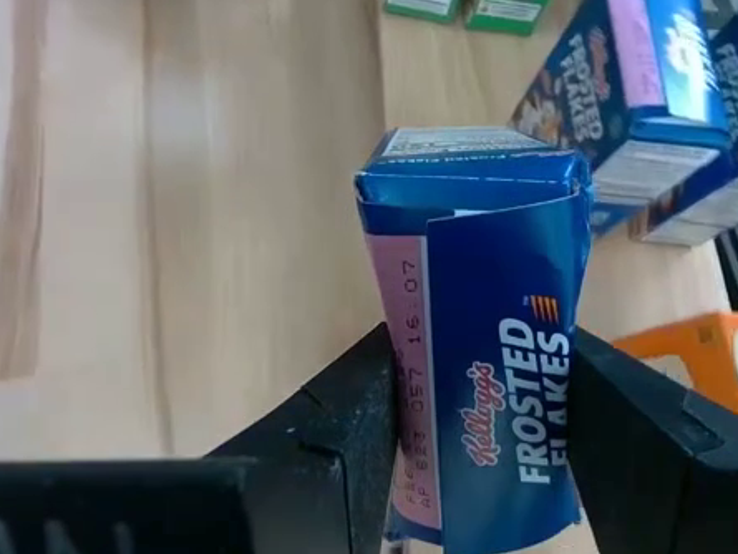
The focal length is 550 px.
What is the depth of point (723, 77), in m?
0.246
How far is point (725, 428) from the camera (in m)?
0.065
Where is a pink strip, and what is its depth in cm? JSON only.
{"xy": [395, 251], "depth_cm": 8.4}
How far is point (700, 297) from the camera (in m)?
0.312
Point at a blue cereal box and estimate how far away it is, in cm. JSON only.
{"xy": [619, 103], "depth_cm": 19.2}
